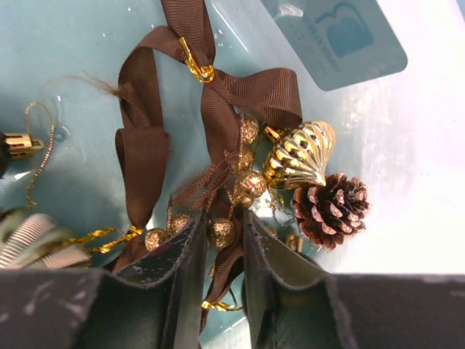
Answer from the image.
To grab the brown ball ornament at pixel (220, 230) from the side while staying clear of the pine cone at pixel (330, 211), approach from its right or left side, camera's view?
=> left
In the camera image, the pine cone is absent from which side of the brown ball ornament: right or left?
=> left
